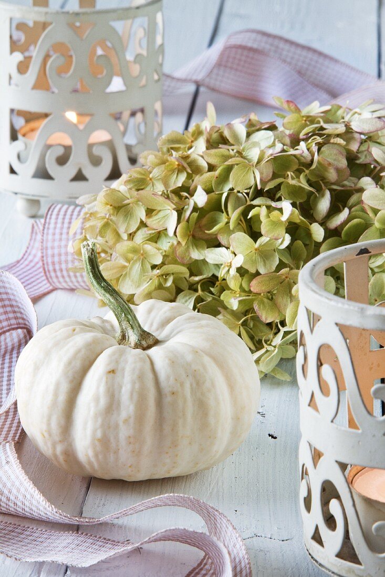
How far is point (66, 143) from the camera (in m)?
0.85
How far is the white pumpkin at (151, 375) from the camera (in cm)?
56.6
